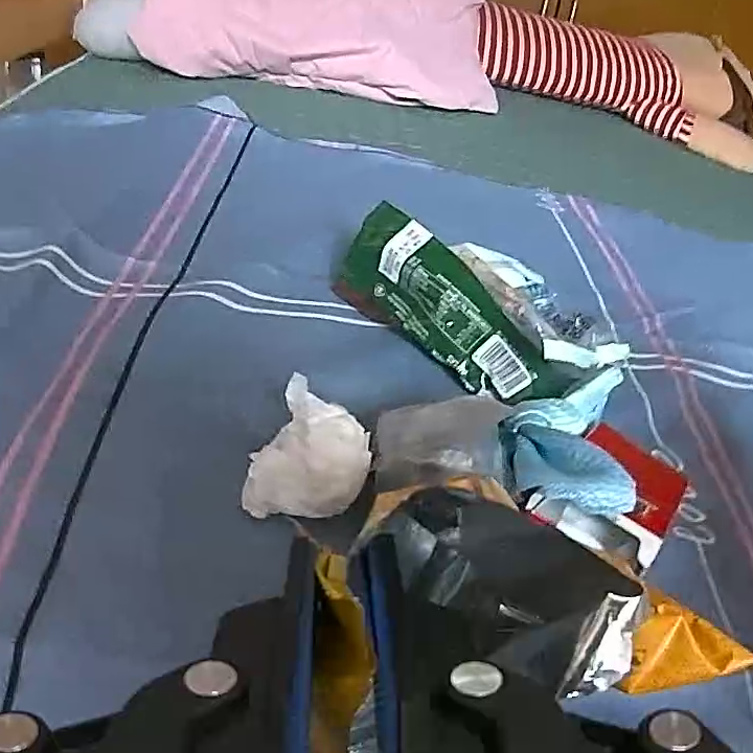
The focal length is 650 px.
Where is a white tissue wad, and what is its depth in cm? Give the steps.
Pixel: (313, 471)
Endpoints: (286, 512), (339, 406)
Span in pixels = √((339 − 286)² + (512 − 406)²) = 119 px
Actual span ≈ 4.7 cm
Depth = focal length × actual span / span in pixels = 650 × 4.7 / 119 = 25.7 cm
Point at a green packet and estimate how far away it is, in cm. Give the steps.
Pixel: (401, 277)
Endpoints: (429, 354), (482, 286)
Span in pixels = √((482 − 429)² + (354 − 286)²) = 86 px
Actual span ≈ 4.6 cm
Depth = focal length × actual span / span in pixels = 650 × 4.6 / 86 = 34.8 cm
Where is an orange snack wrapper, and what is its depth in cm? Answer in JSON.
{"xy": [679, 645], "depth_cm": 11.1}
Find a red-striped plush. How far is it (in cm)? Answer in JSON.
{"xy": [540, 55], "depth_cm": 90.1}
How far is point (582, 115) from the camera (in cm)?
90.8
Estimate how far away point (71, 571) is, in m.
0.219
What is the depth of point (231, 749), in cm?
6.5
